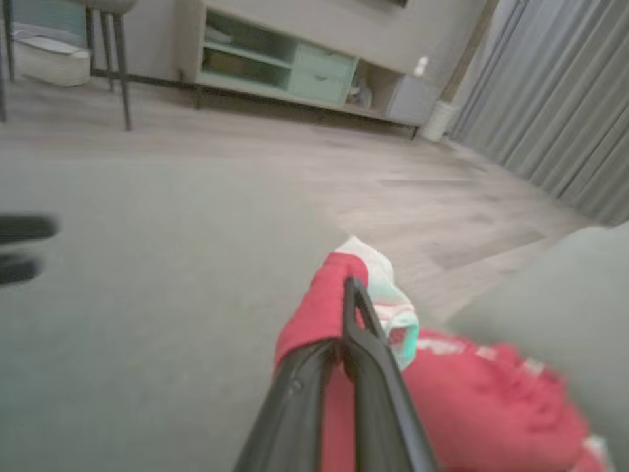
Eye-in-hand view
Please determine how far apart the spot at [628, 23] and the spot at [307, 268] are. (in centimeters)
roughly 377.5 centimeters
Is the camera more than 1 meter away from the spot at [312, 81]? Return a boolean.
true
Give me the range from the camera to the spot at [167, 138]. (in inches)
roughly 57.3 inches
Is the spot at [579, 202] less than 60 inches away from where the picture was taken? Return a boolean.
false
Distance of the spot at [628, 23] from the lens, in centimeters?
roughly 246.5 centimeters
